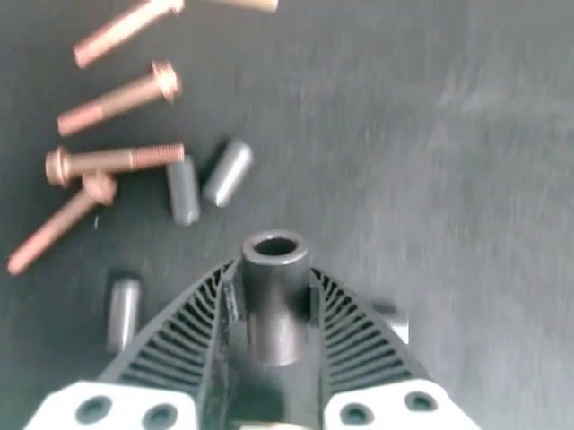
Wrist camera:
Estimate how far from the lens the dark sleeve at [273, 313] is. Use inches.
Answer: 4.7 in.
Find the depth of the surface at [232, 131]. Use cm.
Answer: 24.5 cm.
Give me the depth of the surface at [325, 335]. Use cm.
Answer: 9.9 cm.
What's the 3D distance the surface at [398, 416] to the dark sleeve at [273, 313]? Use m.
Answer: 0.054 m.
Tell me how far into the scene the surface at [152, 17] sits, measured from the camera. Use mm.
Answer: 251 mm.
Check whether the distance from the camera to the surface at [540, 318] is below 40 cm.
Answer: Yes.
